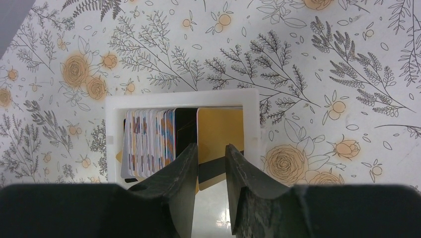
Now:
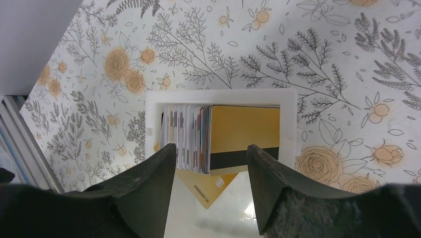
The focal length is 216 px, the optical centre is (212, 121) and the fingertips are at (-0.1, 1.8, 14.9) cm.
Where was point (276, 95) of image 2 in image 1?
[238, 96]
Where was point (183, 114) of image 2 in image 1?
[146, 119]
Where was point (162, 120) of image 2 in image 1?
[124, 126]
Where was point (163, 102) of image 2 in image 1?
[125, 107]
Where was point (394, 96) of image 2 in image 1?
[349, 93]
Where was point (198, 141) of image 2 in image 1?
[162, 146]
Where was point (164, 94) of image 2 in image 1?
[125, 99]
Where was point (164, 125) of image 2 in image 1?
[127, 132]
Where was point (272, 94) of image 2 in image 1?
[234, 95]
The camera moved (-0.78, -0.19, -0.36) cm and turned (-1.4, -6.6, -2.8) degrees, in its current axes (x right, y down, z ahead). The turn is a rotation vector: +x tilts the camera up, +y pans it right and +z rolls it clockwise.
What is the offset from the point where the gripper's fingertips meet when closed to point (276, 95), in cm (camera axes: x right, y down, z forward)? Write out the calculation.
In image 1: (238, 96)
Lens distortion: small
Without the rotation = (238, 96) rotated by (1.4, 6.6, 2.8) degrees = (265, 92)
Parallax in x = 265 - 276 = -11 px
Pixels from centre = 265 - 212 = 53 px
Depth = (focal length × move right - pixels from centre × move ahead) / parallax = (216 × (-0.78) - 53 × (-0.36)) / (-11) = (-168.48 - (-19.08)) / (-11) = -149.4 / (-11) = 13.6 cm
Right of the camera = (x - centre x) × depth / focal length = (276 - 212) × 13.6 / 216 = 4.0 cm
Down from the camera = (y - centre y) × depth / focal length = (95 - 121) × 13.6 / 216 = -1.6 cm
From the fingertips = (right, down, depth) - fingertips = (4.0, -1.6, 13.6) - (-0.1, 1.8, 14.9) = (4.1, -3.4, -1.3) cm
Between the fingers? no
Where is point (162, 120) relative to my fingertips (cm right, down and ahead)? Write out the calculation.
In image 1: (124, 126)
Lens distortion: small
Without the rotation = (124, 126) rotated by (1.4, 6.6, 2.8) degrees = (152, 117)
Parallax in x = 152 - 162 = -10 px
Pixels from centre = 152 - 212 = -60 px
Depth = (focal length × move right - pixels from centre × move ahead) / parallax = (216 × (-0.78) - (-60) × (-0.36)) / (-10) = (-168.48 - 21.6) / (-10) = -190.08 / (-10) = 19.0 cm
Right of the camera = (x - centre x) × depth / focal length = (162 - 212) × 19.0 / 216 = -4.4 cm
Down from the camera = (y - centre y) × depth / focal length = (120 - 121) × 19.0 / 216 = -0.1 cm
From the fingertips = (right, down, depth) - fingertips = (-4.4, -0.1, 19.0) - (-0.1, 1.8, 14.9) = (-4.3, -1.9, 4.1) cm
Between the fingers? no
